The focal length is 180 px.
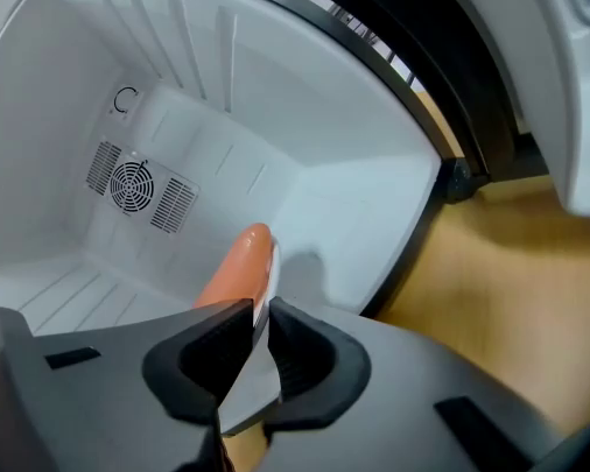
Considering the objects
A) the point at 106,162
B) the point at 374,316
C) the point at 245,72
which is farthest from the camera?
the point at 106,162

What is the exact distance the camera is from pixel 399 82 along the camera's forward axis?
0.079 metres

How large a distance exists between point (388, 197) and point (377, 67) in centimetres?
9.4

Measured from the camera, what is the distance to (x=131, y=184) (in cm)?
19.9

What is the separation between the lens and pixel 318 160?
22.9cm

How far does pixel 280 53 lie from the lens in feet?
0.248

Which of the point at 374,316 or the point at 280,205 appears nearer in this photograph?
the point at 374,316

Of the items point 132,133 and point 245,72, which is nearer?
point 245,72

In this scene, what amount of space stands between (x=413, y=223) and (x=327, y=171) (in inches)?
5.56

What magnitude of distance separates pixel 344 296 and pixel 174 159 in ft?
0.952

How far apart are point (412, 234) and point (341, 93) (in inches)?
4.28

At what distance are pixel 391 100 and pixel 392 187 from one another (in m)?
0.067

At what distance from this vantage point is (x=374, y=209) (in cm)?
14.4

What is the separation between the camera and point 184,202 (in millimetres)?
246

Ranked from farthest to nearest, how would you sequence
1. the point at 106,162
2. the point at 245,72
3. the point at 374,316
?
the point at 106,162
the point at 374,316
the point at 245,72

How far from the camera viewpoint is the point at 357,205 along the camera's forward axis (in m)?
0.162

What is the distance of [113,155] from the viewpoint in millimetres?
175

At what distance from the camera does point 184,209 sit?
0.818ft

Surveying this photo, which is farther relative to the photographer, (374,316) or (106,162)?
(106,162)

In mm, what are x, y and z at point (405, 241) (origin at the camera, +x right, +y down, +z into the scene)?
(78, 6, 119)

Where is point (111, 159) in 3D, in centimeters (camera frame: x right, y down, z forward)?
(-29.7, -11.8, 17.5)

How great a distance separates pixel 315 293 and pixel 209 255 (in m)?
0.210

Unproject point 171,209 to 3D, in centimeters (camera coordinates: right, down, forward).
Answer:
(-19.9, -4.0, 24.2)
